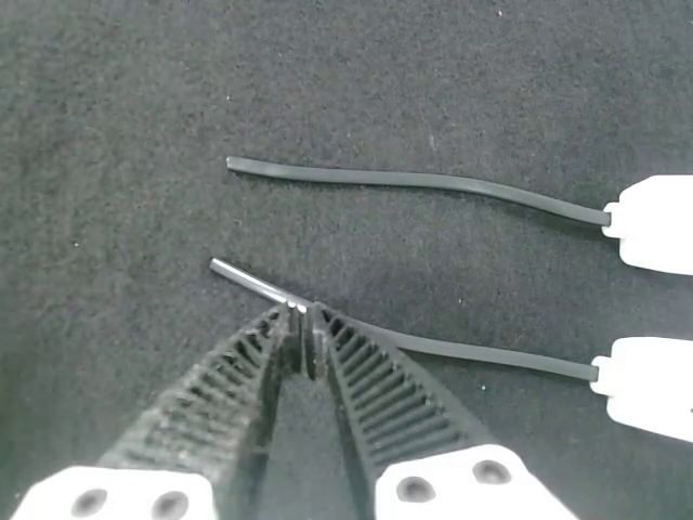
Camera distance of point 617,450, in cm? 15.8 cm.
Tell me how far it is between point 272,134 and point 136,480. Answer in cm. 12.7 cm.
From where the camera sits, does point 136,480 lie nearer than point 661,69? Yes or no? Yes.
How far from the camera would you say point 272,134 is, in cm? 17.5 cm.
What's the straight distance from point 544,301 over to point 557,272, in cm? 1.1 cm.
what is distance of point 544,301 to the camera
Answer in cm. 16.7 cm.
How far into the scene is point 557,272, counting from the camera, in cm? 16.9 cm.
